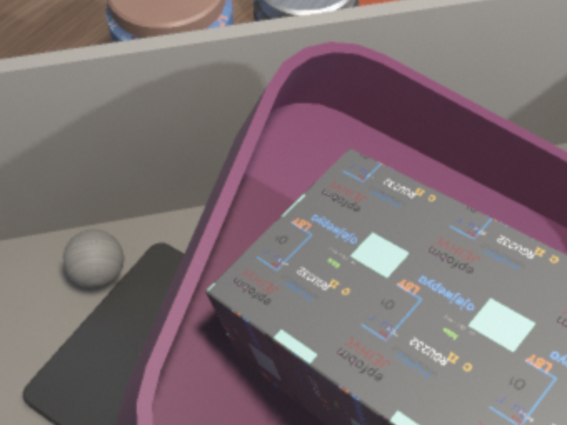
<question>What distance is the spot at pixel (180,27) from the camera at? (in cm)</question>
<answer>Approx. 52.5 centimeters</answer>
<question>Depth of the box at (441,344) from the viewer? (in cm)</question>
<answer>Approx. 33.0 centimeters</answer>
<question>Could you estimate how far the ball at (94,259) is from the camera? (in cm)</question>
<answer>Approx. 54.5 centimeters</answer>
